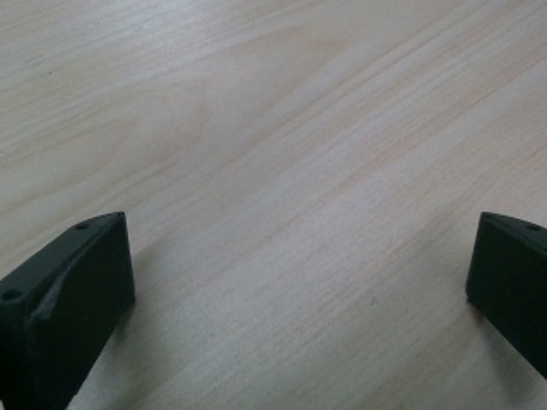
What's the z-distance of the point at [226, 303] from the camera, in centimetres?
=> Maybe 10.3 centimetres.
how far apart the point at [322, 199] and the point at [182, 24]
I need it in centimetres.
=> 9.8 centimetres
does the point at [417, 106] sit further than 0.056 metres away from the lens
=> Yes
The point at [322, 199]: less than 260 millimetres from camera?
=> Yes
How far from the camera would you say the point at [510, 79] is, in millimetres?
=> The camera is 142 millimetres from the point at [510, 79].
